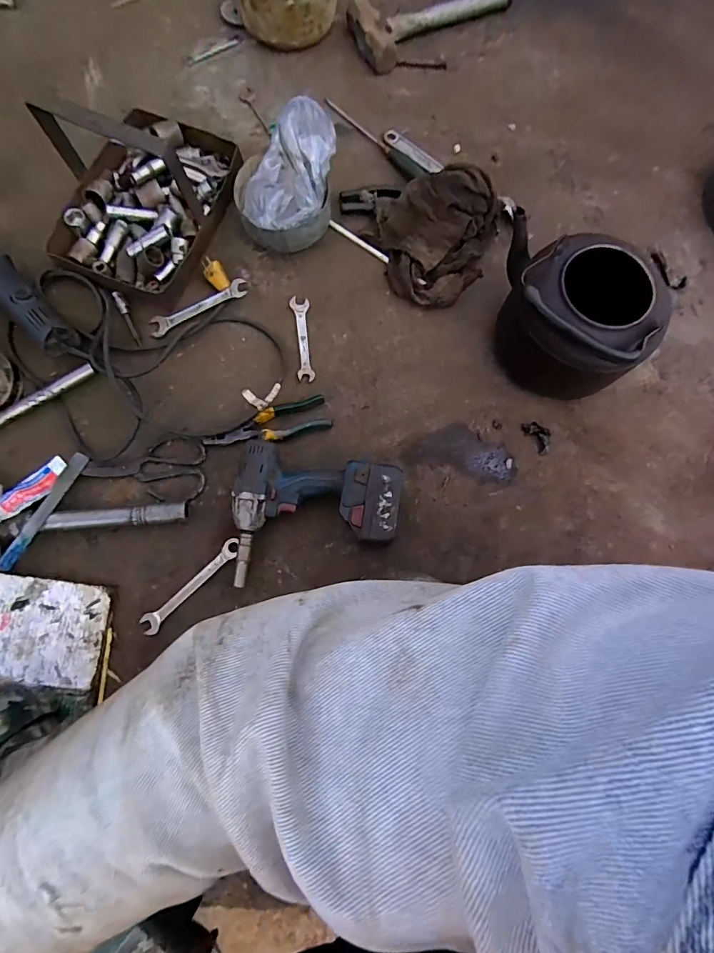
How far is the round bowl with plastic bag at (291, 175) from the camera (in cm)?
64.7
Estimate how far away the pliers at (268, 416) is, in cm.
66.4
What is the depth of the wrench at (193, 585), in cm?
62.6
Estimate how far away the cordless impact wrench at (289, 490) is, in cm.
61.0
